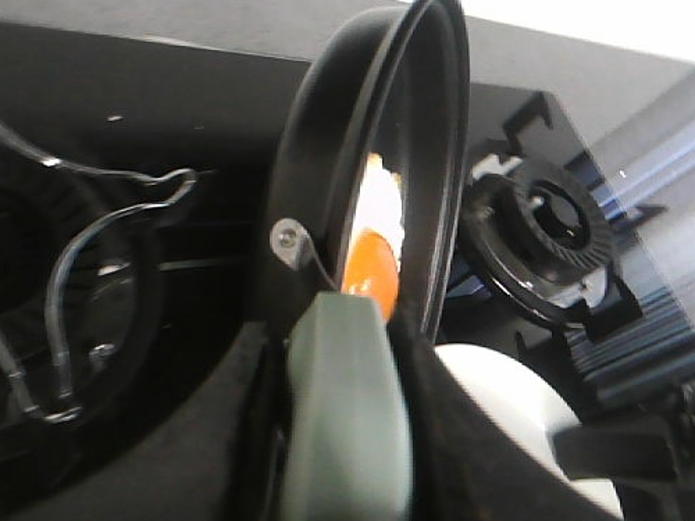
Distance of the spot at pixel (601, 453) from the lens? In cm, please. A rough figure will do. About 39 cm.
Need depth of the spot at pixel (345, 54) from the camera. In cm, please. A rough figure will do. Depth: 17 cm.
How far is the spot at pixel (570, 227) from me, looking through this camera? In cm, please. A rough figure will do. Roughly 57 cm from the viewpoint.
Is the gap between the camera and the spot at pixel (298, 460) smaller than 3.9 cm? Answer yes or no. no
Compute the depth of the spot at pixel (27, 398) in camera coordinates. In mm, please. I'd estimate 303 mm.
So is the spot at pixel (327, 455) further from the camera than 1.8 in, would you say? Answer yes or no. yes
